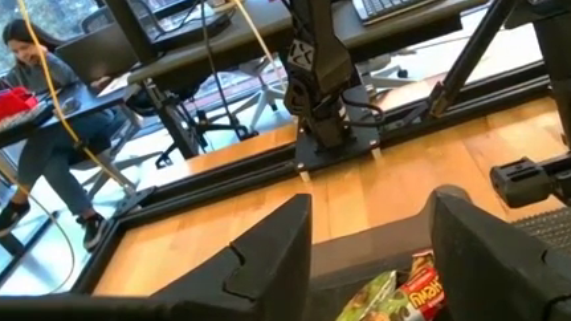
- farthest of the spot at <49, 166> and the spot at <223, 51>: the spot at <49, 166>
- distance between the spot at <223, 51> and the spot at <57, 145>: 1.93 metres
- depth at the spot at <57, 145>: 2.47 metres
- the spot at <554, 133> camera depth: 0.49 metres
